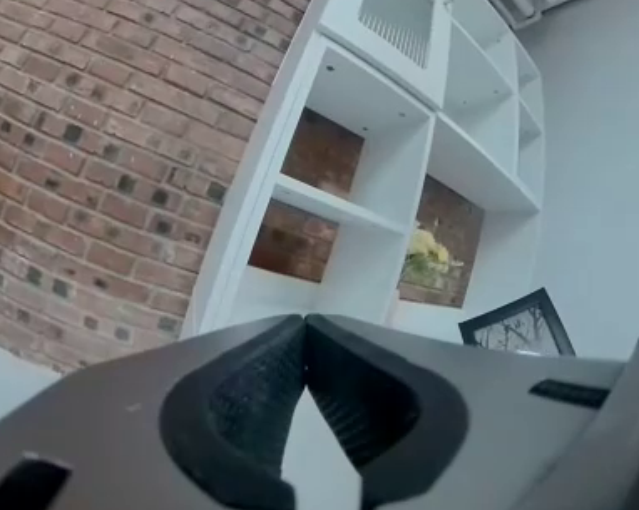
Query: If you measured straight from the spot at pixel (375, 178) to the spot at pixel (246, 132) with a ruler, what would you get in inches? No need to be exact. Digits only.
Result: 13
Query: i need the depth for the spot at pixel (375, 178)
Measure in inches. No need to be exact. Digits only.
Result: 21
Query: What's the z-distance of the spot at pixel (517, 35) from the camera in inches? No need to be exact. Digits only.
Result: 41
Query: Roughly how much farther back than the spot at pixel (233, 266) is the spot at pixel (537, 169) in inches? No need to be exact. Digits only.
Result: 18
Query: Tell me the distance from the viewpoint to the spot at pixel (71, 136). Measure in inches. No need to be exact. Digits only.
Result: 15
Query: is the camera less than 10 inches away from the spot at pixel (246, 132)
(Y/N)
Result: N
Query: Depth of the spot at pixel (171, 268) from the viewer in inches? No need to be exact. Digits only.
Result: 22
